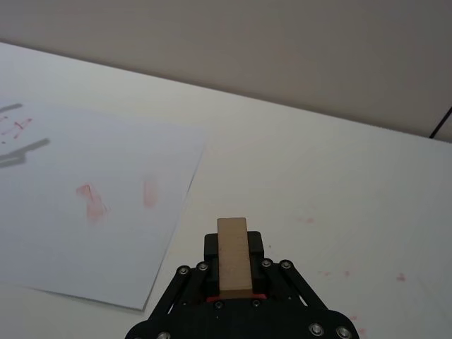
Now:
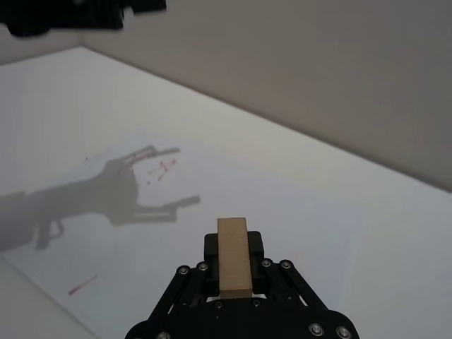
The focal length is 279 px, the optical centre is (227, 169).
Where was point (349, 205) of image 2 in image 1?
[184, 117]
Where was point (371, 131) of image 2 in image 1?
[194, 58]
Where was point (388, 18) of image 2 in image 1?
out of view
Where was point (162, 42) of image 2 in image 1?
out of view
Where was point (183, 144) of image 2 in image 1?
[25, 100]
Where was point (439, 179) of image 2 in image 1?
[251, 86]
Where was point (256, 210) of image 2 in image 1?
[105, 137]
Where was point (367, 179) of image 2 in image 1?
[199, 97]
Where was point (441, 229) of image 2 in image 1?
[251, 119]
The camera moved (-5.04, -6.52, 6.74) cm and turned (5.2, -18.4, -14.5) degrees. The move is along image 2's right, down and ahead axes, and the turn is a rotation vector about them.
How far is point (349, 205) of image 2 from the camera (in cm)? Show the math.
Same point in image 1: (184, 117)
Lens distortion: small
Without the rotation = (184, 117) rotated by (-5.2, 18.4, 14.5) degrees = (285, 145)
Shift in x = 285 − 349 = -64 px
Pixels from centre = 285 − 227 = 58 px
Depth = (focal length × move right − pixels from centre × move ahead) / shift = (279 × (-5.04) − 58 × 6.74) / (-64) = (-1406.16 − 390.92) / (-64) = -1797.08 / (-64) = 28.1 cm
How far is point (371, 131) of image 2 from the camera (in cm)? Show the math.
Same point in image 1: (194, 58)
Lens distortion: small
Without the rotation = (194, 58) rotated by (-5.2, 18.4, 14.5) degrees = (309, 90)
Shift in x = 309 − 371 = -62 px
Pixels from centre = 309 − 227 = 82 px
Depth = (focal length × move right − pixels from centre × move ahead) / shift = (279 × (-5.04) − 82 × 6.74) / (-62) = (-1406.16 − 552.68) / (-62) = -1958.84 / (-62) = 31.6 cm
